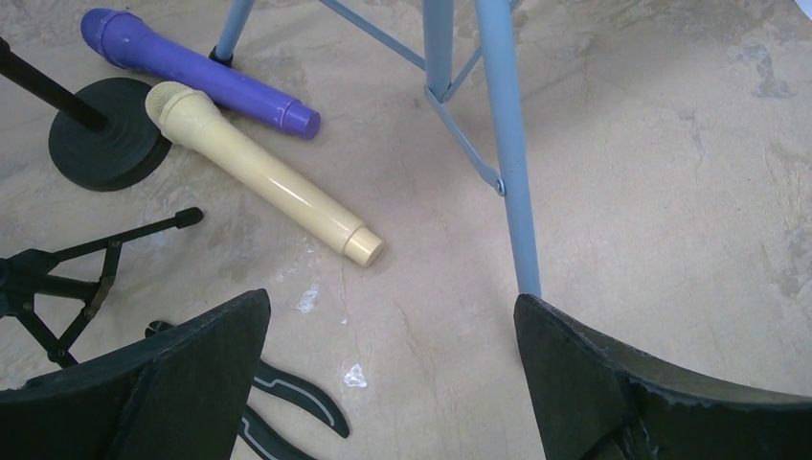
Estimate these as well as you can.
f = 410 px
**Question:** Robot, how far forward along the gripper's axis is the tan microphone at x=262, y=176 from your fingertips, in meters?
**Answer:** 0.169

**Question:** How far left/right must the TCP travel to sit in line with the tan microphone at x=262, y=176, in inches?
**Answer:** 4.3 to the left

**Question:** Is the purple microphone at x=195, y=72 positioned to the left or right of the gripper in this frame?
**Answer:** left

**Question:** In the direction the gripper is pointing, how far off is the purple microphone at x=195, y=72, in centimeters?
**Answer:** 25.9

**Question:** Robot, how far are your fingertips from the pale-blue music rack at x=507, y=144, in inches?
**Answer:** 3.7

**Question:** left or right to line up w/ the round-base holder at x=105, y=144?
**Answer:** left

